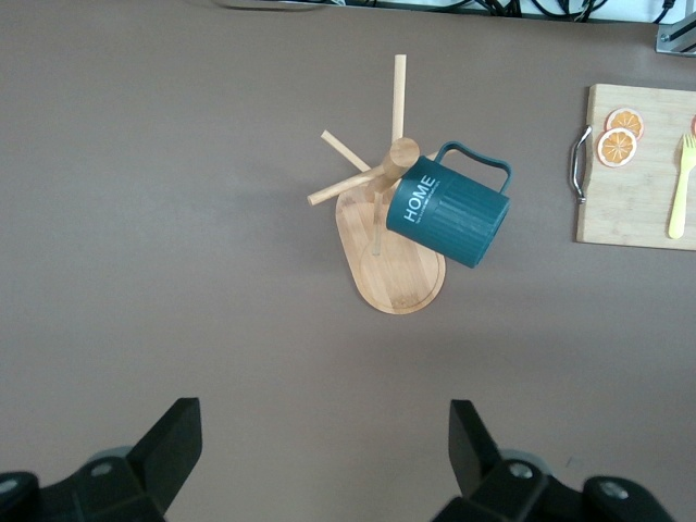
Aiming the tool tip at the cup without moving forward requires 0.10 m right and 0.09 m up.
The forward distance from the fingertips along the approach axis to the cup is 0.22 m.
